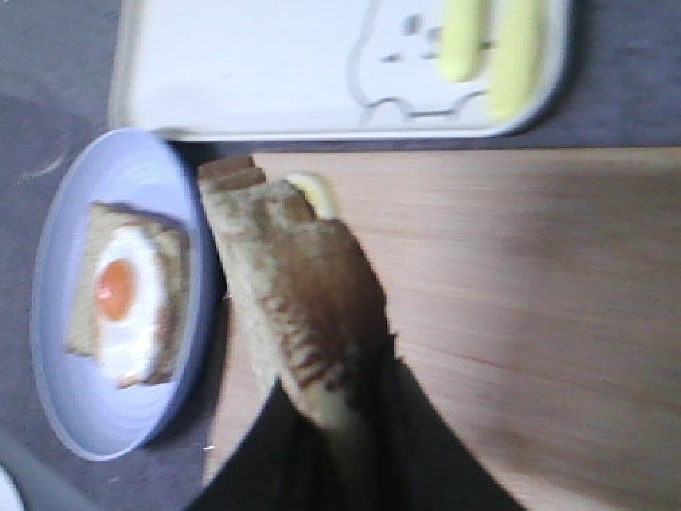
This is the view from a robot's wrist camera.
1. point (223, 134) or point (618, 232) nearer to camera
point (618, 232)
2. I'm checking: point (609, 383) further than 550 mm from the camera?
No.
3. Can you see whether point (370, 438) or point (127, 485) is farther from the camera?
point (127, 485)
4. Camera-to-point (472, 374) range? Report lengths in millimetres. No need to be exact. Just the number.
282
